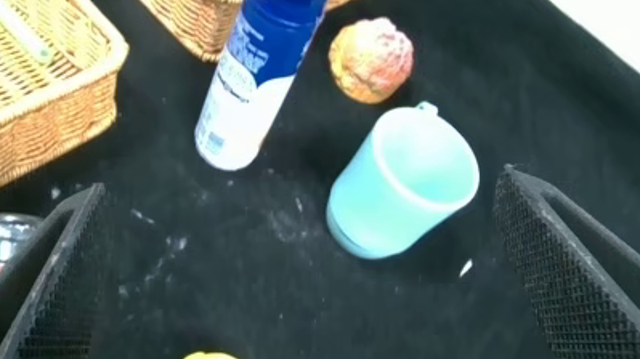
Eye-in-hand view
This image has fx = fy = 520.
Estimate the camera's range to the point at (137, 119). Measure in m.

0.388 m

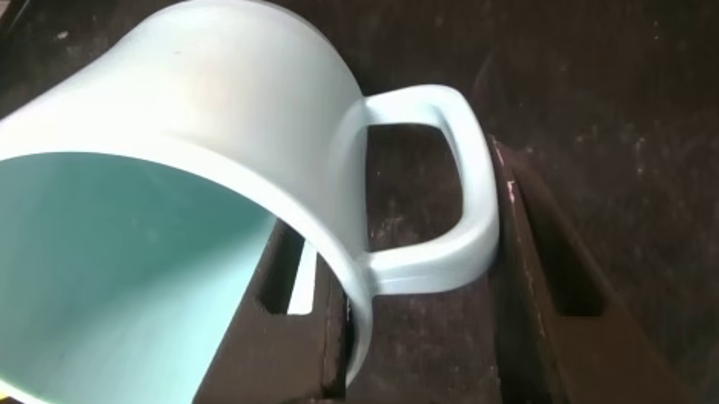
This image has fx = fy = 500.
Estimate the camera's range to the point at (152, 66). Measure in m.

0.089 m

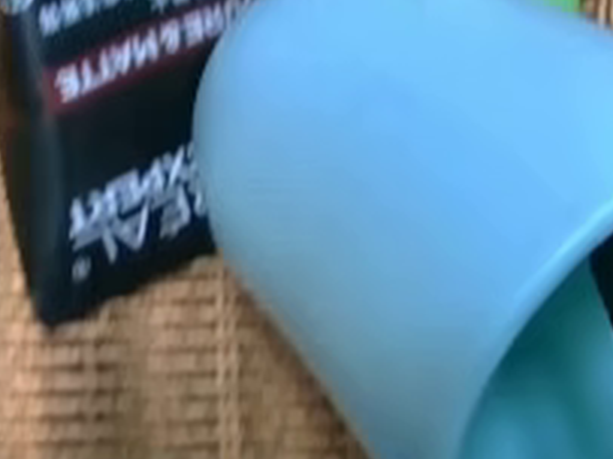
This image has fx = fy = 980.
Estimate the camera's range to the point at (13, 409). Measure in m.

0.203 m

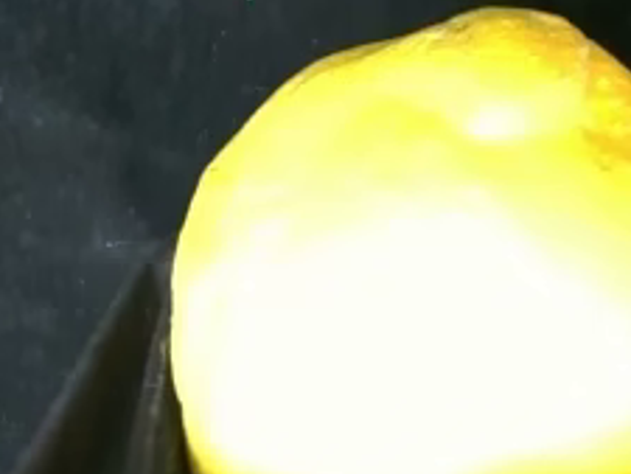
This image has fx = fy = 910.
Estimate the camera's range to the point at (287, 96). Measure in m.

0.093 m

